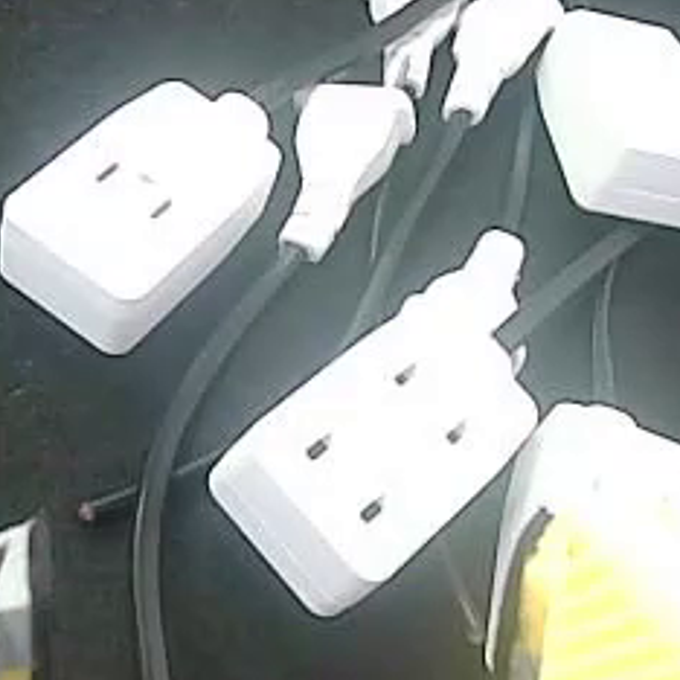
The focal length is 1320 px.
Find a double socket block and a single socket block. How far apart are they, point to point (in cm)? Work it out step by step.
Double socket block: pixel (379, 463), depth ≈ 19.6 cm
Single socket block: pixel (140, 216), depth ≈ 22.4 cm
Offset in the image plane ≈ 5.4 cm
Depth offset = 22.4 − 19.6 = 2.8 cm
Distance = √(offset in the image plane² + depth offset²) = √(5.4² + 2.8²) = 6.1 cm
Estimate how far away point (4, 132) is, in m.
0.26
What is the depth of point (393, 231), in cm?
25.4
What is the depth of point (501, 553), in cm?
22.0
